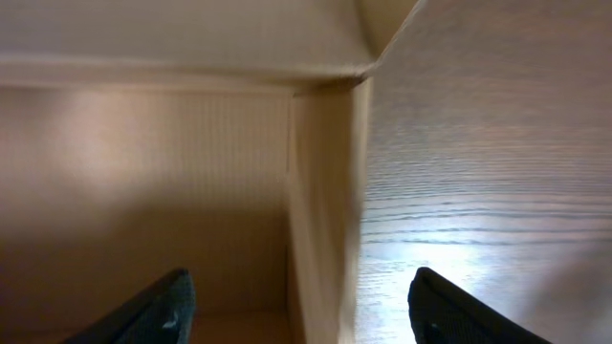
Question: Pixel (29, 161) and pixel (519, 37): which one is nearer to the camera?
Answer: pixel (29, 161)

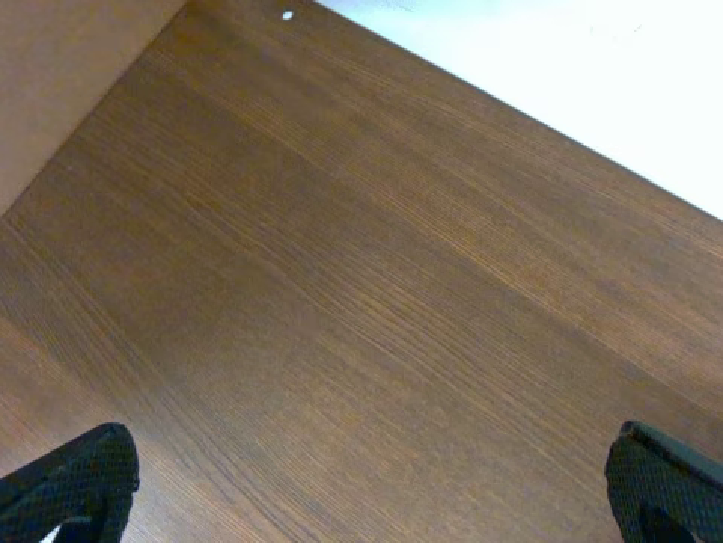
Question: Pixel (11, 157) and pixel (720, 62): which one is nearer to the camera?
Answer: pixel (720, 62)

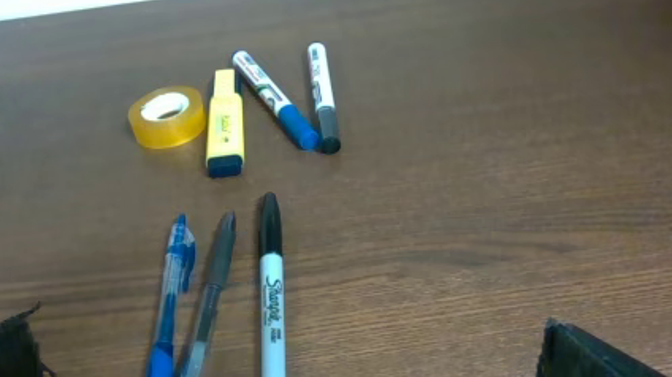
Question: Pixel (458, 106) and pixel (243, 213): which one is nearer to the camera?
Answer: pixel (243, 213)

